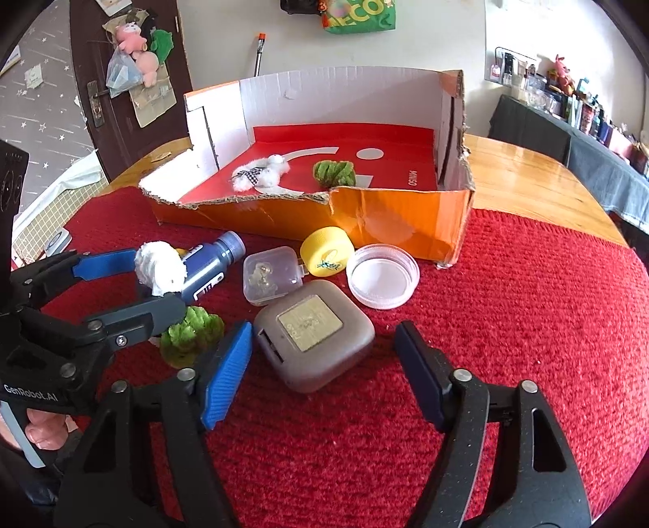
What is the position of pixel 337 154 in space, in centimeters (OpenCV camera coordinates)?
(1.9, -12.7, 28.4)

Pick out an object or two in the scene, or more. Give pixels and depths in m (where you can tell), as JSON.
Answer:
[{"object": "clear round lid", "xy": [383, 276]}, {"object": "small clear plastic case", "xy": [271, 275]}, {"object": "yellow round cap", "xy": [327, 253], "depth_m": 0.135}, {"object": "counter", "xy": [527, 293], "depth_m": 0.122}, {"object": "gold panel", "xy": [314, 334], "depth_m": 0.104}]

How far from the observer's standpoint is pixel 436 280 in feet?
0.458

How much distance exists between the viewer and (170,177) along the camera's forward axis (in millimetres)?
224

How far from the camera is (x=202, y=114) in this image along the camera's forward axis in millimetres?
240

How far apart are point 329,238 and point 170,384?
10.3 centimetres

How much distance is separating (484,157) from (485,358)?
0.306 metres

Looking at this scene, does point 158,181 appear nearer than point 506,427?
No

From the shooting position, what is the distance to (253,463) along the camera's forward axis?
7.9 centimetres

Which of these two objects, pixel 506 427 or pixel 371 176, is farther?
pixel 371 176

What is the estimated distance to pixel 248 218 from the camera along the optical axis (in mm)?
156

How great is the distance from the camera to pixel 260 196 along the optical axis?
126 mm

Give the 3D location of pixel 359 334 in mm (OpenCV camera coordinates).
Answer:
(16, 32, 103)

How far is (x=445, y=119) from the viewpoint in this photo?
20.3cm

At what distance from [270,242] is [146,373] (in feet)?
0.408

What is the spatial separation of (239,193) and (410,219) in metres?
0.171

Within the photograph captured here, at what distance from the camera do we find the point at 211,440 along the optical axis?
0.281ft

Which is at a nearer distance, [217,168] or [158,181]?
[158,181]
